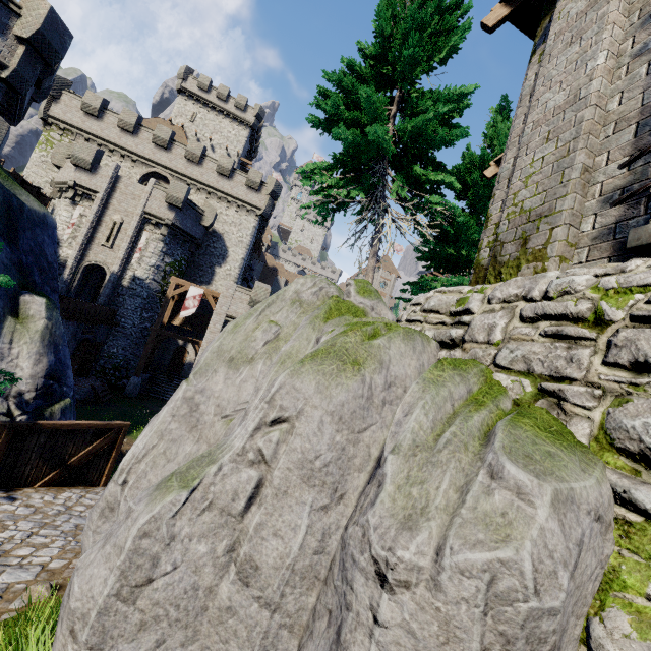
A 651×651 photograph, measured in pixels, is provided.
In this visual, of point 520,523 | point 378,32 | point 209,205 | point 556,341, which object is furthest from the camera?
point 209,205

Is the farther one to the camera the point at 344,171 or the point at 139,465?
the point at 344,171

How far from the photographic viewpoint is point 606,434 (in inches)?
83.7

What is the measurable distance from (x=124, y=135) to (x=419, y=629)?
39.2m

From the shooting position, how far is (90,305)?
20516mm

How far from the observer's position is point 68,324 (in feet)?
62.1

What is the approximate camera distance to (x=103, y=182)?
25797 millimetres

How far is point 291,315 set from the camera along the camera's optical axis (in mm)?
7602

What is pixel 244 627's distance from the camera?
2066 millimetres

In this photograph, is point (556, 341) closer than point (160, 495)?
No

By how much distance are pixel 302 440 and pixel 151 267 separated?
1146 inches

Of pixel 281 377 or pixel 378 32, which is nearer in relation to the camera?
pixel 281 377

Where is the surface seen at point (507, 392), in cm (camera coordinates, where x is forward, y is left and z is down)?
(284, -158, 58)

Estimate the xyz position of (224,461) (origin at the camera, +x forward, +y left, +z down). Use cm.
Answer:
(248, 77, 103)

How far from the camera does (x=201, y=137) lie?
1736 inches

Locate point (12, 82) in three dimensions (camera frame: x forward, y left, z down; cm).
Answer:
(1350, 1297, -1006)

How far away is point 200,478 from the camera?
236cm

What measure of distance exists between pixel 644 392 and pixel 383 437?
1781 mm

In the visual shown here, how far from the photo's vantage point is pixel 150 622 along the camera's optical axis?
2.03m

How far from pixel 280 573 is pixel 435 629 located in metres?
1.08

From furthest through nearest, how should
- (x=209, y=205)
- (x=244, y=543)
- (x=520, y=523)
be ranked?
(x=209, y=205)
(x=244, y=543)
(x=520, y=523)

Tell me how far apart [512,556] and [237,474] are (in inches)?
71.6

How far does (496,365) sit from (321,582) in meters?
2.32
